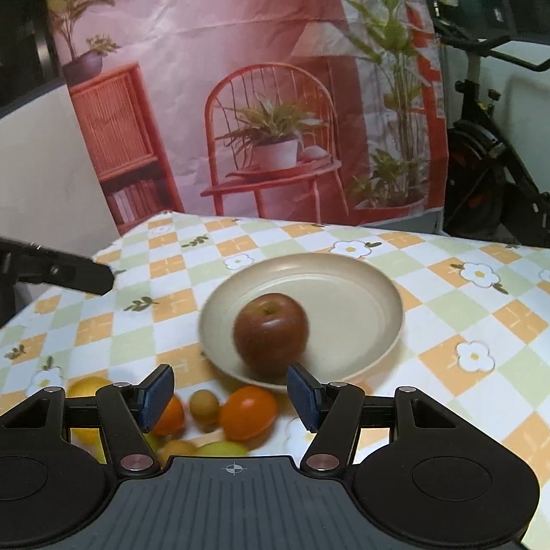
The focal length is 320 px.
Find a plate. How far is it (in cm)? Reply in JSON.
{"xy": [351, 271], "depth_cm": 32.7}
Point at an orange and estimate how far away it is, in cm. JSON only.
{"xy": [247, 413], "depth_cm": 20.6}
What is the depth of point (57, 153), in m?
0.988
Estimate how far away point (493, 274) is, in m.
0.286
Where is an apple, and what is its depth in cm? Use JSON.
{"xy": [270, 330], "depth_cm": 22.7}
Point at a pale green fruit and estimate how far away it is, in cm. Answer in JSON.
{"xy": [222, 449], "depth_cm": 17.4}
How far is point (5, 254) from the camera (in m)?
0.106
